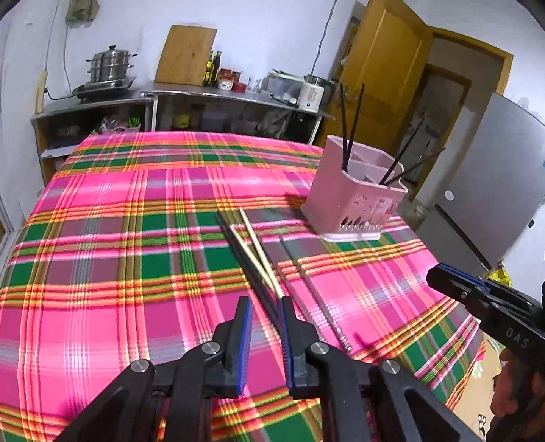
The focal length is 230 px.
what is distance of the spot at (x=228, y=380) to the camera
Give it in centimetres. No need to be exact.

Seen from the camera, the spot at (x=228, y=380) lies at a depth of 6 cm.

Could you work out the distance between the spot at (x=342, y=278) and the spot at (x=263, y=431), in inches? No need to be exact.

The spot at (x=342, y=278) and the spot at (x=263, y=431) are 9 in apart.

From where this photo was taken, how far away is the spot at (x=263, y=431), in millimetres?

The spot at (x=263, y=431) has a depth from the camera of 134 mm.

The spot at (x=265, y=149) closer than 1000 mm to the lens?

yes

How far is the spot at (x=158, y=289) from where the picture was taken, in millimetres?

The camera sees the spot at (x=158, y=289) at a depth of 216 mm.

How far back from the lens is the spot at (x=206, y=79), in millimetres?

Along the camera's viewing axis, the spot at (x=206, y=79) is 1330 mm out.

